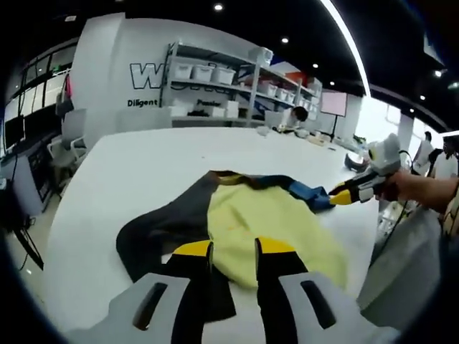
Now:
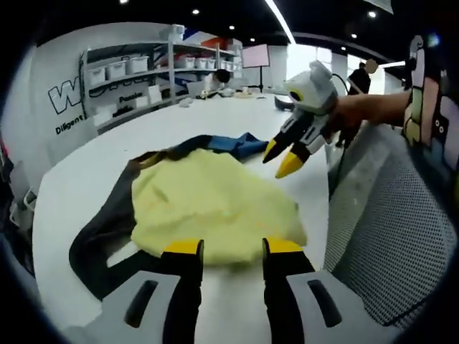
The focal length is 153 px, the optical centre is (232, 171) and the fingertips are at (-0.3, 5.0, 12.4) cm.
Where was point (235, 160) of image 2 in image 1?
[309, 210]
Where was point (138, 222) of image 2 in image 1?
[212, 237]
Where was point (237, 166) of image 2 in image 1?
[310, 217]
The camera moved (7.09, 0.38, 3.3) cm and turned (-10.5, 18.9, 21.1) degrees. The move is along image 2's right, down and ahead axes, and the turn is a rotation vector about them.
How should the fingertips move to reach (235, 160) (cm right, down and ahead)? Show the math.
In image 1: (309, 210)
Lens distortion: too large to triangulate
Estimated depth ≈ 31.0 cm
Right of the camera = (x - centre x) * depth / focal length = (235 - 232) * 31.0 / 153 = 0.6 cm
Down from the camera = (y - centre y) * depth / focal length = (160 - 171) * 31.0 / 153 = -2.2 cm
From the fingertips = (right, down, depth) - fingertips = (0.6, -2.2, 31.0) - (-0.3, 5.0, 12.4) = (0.9, -7.2, 18.6) cm
Between the fingers? no
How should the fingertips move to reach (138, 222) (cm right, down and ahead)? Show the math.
In image 1: (212, 237)
Lens distortion: too large to triangulate
Estimated depth ≈ 19.3 cm
Right of the camera ≈ -14.5 cm
Down from the camera ≈ 7.9 cm
From the fingertips = (right, down, depth) - fingertips = (-14.5, 7.9, 19.3) - (-0.3, 5.0, 12.4) = (-14.2, 2.9, 6.9) cm
Between the fingers? no
